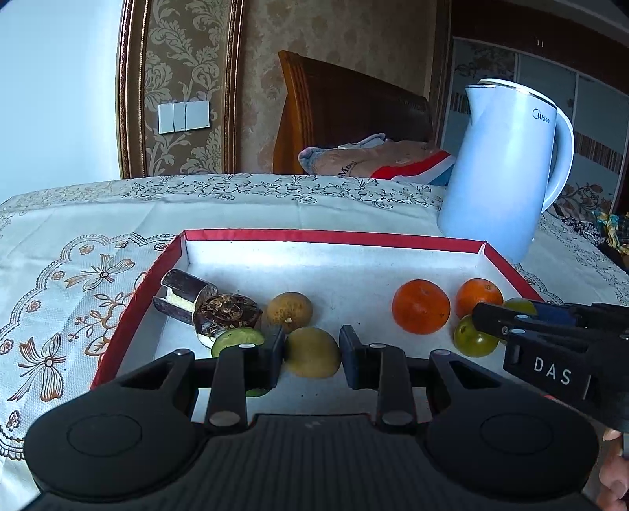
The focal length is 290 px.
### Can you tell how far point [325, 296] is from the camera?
9.3 in from the camera.

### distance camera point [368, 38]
I'd estimate 51.9 in.

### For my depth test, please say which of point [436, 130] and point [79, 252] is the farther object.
It would be point [436, 130].

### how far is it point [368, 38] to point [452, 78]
Around 85.5 in, point to point.

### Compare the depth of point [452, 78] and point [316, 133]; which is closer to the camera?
Point [316, 133] is in front.

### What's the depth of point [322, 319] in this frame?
Somewhere near 8.4 in.

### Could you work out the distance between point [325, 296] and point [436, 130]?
Just about 127.7 in.

